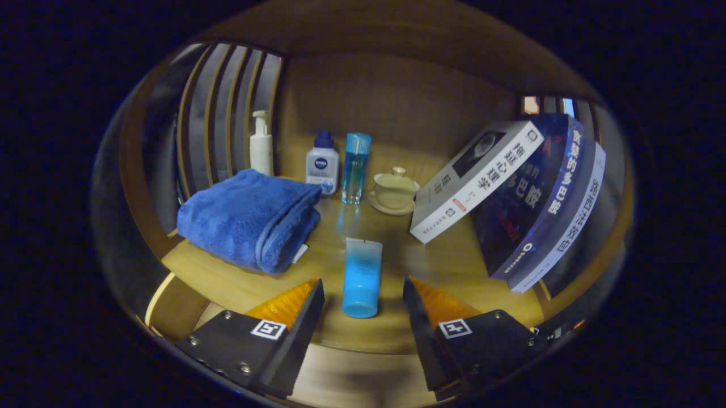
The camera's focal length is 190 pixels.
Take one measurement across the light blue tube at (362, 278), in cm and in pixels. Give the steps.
Physical size ~ 3.3 cm
Endpoints: (343, 277), (379, 280)
Size in the image = sqrt((379 - 343)**2 + (280 - 277)**2) = 36 px
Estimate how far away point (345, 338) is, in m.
0.125
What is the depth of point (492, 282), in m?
0.200
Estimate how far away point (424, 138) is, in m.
0.331
